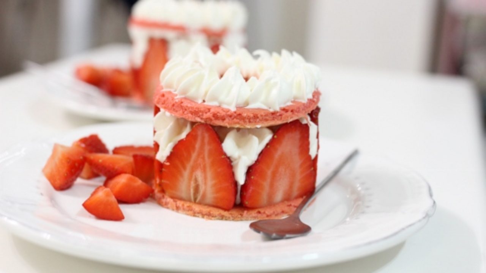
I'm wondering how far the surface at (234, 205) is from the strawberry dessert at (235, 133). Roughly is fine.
approximately 4 centimetres
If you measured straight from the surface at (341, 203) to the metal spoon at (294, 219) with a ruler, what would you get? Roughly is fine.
approximately 6 centimetres
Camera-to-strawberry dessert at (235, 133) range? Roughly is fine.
approximately 48 centimetres
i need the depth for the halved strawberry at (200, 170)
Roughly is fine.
approximately 48 centimetres
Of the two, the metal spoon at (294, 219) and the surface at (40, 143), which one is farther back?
the surface at (40, 143)
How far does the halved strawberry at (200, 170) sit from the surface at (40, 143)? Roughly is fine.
approximately 10 centimetres
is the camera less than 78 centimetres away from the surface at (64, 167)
yep
